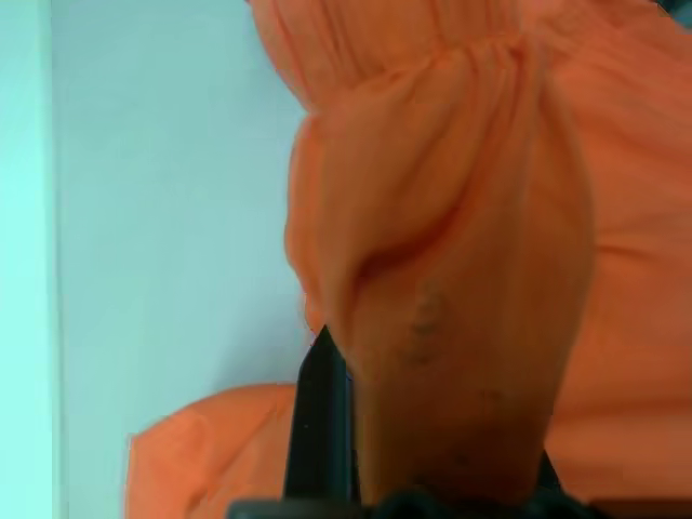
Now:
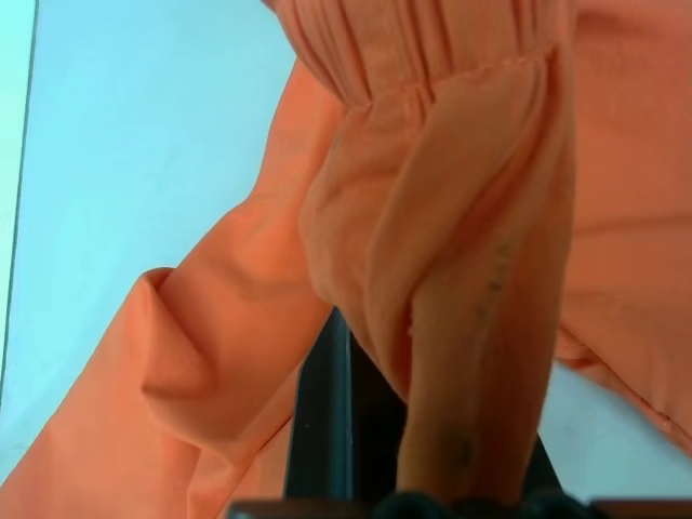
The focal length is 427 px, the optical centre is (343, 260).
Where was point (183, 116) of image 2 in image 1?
[163, 291]
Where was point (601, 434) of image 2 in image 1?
hidden
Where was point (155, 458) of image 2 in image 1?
out of view
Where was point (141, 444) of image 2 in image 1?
out of view
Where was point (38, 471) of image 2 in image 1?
out of view
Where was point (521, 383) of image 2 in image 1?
on the gripper
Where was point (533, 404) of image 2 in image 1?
on the gripper
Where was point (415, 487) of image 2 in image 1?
on the gripper
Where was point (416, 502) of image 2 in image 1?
on the gripper
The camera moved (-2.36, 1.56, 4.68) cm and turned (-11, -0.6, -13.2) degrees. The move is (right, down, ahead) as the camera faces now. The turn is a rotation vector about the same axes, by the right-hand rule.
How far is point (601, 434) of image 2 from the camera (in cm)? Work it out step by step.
Match in image 1: hidden, so can't triangulate
Depth by eye ≈ 13.7 cm
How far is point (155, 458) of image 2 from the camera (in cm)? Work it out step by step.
Match in image 1: out of view, so can't triangulate
Depth by eye ≈ 12.9 cm
